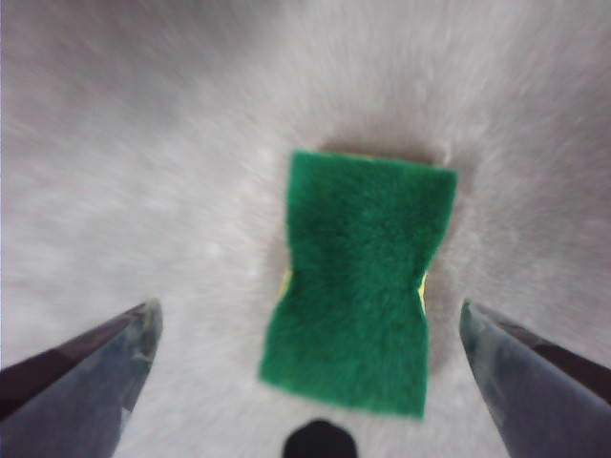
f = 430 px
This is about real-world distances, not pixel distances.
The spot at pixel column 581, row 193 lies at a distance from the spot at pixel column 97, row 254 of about 23.1 cm.
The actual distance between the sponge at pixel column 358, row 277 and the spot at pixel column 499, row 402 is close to 7.1 cm.
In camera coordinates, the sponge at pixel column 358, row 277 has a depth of 17.1 cm.
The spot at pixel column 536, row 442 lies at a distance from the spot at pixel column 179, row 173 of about 18.2 cm.
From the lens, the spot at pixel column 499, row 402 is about 11.2 cm away.
